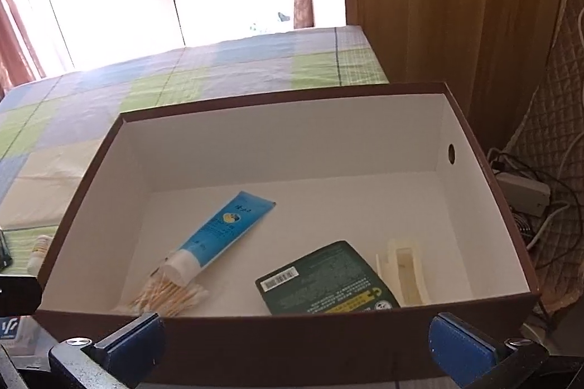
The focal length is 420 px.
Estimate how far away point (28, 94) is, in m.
0.756
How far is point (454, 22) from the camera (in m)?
0.766
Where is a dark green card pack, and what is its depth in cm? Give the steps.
Pixel: (333, 279)
Endpoints: (255, 283), (376, 273)
Apparent span = √((376 − 255)² + (283 − 273)²) = 121 px
Physical span ≈ 10.4 cm
Depth = focal length × physical span / apparent span = 420 × 10.4 / 121 = 36.1 cm
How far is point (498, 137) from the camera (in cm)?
100.3
